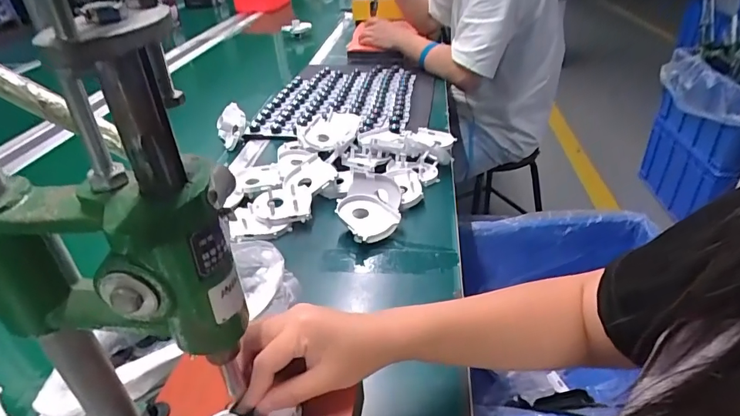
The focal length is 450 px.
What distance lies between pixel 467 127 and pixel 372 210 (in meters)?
0.601

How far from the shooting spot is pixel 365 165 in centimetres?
72.6

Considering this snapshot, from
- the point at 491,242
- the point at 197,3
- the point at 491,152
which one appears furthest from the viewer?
the point at 197,3

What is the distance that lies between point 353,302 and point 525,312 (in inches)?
8.02

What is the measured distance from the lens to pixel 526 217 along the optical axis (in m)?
0.844

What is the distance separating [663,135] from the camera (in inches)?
60.38

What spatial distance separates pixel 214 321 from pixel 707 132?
156.8 centimetres

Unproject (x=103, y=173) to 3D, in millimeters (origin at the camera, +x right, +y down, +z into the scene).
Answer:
(-128, -17, 218)

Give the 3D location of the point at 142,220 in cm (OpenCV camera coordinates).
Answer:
(-10.3, 0.5, 20.5)

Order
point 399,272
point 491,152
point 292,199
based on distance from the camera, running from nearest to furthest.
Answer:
point 399,272 → point 292,199 → point 491,152

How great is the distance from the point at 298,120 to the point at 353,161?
23.9 cm

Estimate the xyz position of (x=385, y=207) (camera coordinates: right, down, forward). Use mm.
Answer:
(22, -1, 633)

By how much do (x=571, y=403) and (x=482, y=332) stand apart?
1.121 ft

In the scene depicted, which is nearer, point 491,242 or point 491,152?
point 491,242

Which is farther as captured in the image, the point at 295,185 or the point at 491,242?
the point at 491,242

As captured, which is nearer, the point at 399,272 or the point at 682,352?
the point at 682,352

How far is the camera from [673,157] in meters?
1.486

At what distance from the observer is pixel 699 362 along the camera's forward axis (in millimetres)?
245

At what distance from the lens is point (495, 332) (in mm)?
377

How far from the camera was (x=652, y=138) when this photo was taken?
1.579 m

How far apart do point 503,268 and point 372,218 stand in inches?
13.49

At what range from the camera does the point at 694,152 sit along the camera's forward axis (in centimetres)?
138.6

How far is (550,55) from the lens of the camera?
104.7 centimetres
